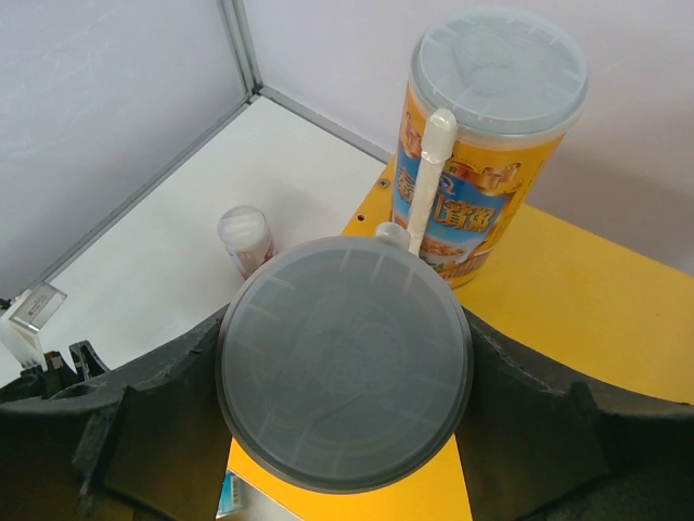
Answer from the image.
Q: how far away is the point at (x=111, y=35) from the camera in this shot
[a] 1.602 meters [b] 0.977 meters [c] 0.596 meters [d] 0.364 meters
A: c
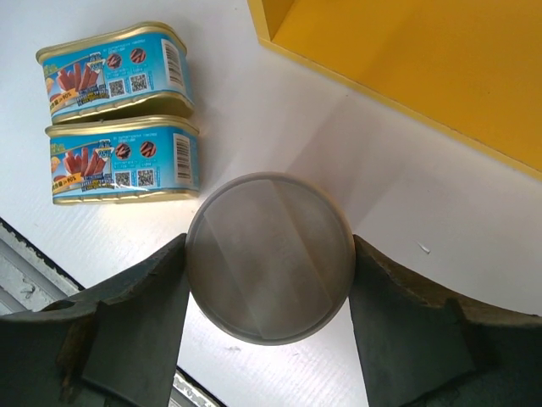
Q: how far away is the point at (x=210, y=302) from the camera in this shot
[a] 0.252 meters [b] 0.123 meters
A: b
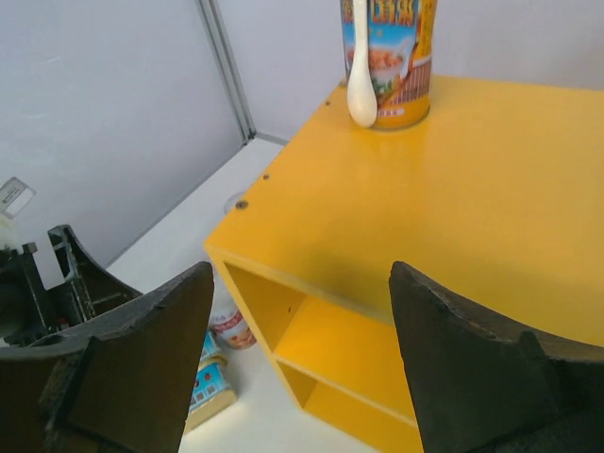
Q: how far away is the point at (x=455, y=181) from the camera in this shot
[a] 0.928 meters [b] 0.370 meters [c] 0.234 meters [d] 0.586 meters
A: c
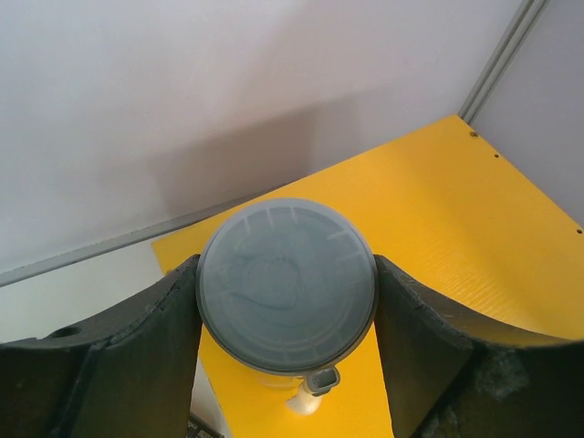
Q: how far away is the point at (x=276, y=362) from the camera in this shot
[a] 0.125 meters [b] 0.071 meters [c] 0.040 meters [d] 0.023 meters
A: a
